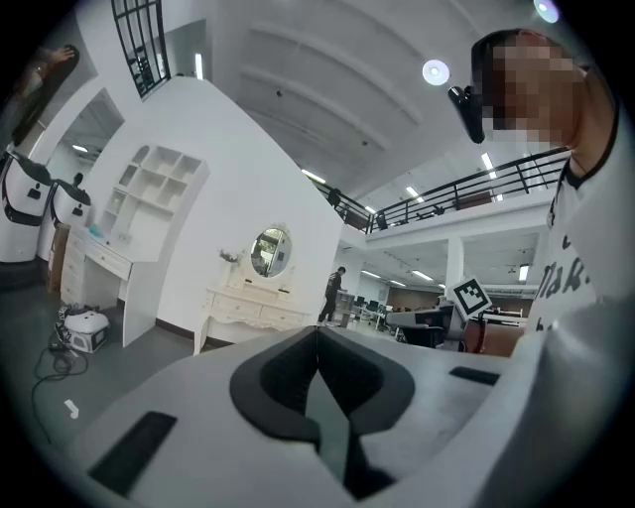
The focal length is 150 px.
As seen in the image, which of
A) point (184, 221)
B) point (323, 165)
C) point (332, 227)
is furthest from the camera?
point (323, 165)

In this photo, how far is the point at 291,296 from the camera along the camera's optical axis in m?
1.646

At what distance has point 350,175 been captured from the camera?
5.676 meters

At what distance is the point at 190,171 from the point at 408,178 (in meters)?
6.388

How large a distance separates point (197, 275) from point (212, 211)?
0.677m

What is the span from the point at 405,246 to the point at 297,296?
2.698 m

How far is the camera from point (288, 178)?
1.737 m

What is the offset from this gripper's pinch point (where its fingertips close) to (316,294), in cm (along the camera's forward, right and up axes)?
(169.3, 0.8, -42.8)

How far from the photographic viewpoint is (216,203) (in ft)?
4.550

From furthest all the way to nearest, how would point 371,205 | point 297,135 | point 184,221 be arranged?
1. point 371,205
2. point 297,135
3. point 184,221

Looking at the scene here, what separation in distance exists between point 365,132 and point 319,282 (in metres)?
4.938

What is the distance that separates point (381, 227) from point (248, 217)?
3691 mm

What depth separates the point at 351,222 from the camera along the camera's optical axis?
4.240 metres

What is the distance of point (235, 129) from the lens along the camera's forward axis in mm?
1467

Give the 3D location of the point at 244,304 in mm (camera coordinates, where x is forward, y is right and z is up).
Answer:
(1097, -557, -390)

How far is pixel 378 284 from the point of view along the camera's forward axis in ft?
20.954

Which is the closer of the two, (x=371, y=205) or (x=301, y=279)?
(x=301, y=279)

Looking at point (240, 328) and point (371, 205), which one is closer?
point (240, 328)

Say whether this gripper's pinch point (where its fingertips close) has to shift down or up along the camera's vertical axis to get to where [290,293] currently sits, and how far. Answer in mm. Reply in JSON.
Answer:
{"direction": "down", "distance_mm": 377}

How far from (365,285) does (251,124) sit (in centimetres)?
622.1

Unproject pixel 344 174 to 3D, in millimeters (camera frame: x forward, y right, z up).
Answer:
(5717, 1250, 3377)

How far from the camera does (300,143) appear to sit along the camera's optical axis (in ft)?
15.810

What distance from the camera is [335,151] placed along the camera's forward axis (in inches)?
190.08

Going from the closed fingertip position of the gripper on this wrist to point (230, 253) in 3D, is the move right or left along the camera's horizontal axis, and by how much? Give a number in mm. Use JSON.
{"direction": "left", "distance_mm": 726}

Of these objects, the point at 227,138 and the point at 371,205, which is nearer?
the point at 227,138

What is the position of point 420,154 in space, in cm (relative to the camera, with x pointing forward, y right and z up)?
(320.6, 295.0, 283.0)

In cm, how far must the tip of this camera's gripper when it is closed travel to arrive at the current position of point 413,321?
21.5
